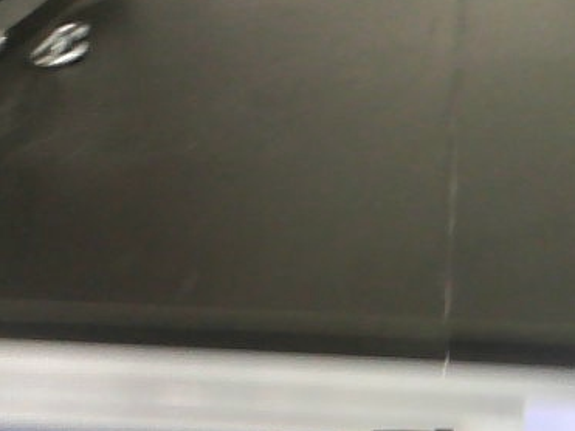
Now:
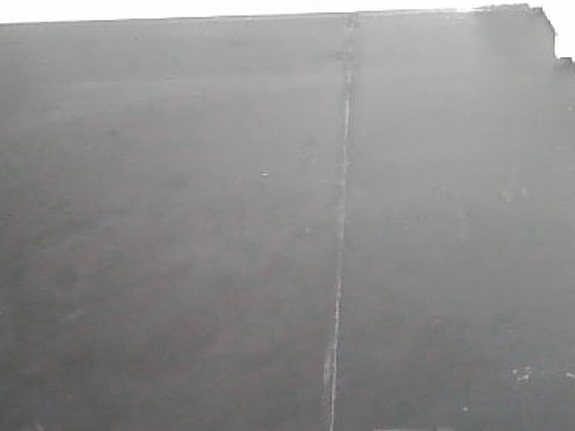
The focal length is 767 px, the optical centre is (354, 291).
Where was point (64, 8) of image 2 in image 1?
out of view
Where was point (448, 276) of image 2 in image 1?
[532, 93]
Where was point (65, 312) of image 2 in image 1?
[275, 103]
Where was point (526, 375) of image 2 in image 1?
out of view
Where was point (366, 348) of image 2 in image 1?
[475, 124]
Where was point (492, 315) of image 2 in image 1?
[560, 111]
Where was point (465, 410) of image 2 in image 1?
[538, 151]
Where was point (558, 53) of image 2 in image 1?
out of view
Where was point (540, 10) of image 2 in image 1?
out of view
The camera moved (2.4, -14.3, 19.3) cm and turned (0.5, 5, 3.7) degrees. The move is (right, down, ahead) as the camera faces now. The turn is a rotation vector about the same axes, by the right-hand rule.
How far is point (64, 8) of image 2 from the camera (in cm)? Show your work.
Match in image 1: out of view, so can't triangulate
Depth by eye ≈ 75.7 cm
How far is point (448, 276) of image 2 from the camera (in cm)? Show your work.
Match in image 1: (532, 93)
Lens distortion: small
Corrected for the turn = (532, 93) rotated by (-0.5, -5, -3.7) degrees = (450, 94)
Parallax in y = 94 - 276 = -182 px
Pixels from centre = 94 - 291 = -197 px
Depth = (focal length × move down - pixels from centre × move ahead) / parallax = (767 × (-14.3) - (-197) × 19.3) / (-182) = (-10968.1 - (-3802.1)) / (-182) = -7166 / (-182) = 39.4 cm
